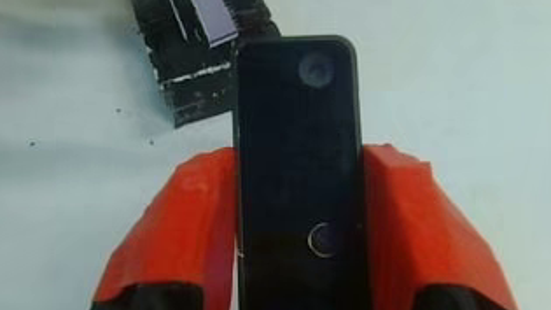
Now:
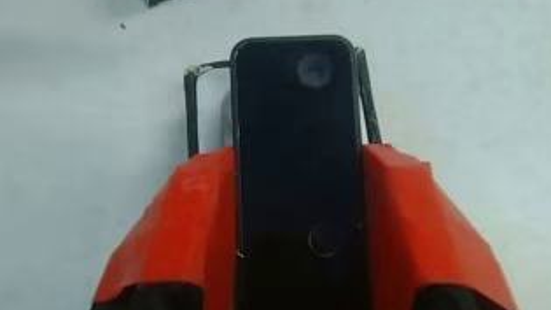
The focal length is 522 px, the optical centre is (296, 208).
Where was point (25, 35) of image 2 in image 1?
[77, 147]
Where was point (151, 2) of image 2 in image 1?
[176, 125]
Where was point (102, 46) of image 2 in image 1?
[135, 156]
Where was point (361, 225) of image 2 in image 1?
moved
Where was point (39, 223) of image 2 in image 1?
[75, 292]
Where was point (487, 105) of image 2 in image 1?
hidden
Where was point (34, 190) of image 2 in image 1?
[73, 266]
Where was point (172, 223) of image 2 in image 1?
on the gripper
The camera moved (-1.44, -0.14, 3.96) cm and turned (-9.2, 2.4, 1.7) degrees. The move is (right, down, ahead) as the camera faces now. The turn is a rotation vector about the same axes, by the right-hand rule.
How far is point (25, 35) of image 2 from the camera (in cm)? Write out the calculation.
Match in image 1: (77, 147)
Lens distortion: small
Corrected for the turn = (77, 147) rotated by (9.2, -2.4, -1.7) degrees = (40, 65)
Shift in y = 65 - 35 = 30 px
Pixels from centre = 65 - 208 = -143 px
Depth = (focal length × move down - pixels from centre × move ahead) / shift = (522 × (-0.14) - (-143) × 3.96) / 30 = (-73.08 - (-566.28)) / 30 = 493.2 / 30 = 16.4 cm
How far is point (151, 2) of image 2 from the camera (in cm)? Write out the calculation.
Match in image 1: (176, 125)
Lens distortion: small
Corrected for the turn = (176, 125) rotated by (9.2, -2.4, -1.7) degrees = (144, 39)
Shift in y = 39 - 2 = 37 px
Pixels from centre = 39 - 208 = -169 px
Depth = (focal length × move down - pixels from centre × move ahead) / shift = (522 × (-0.14) - (-169) × 3.96) / 37 = (-73.08 - (-669.24)) / 37 = 596.16 / 37 = 16.1 cm
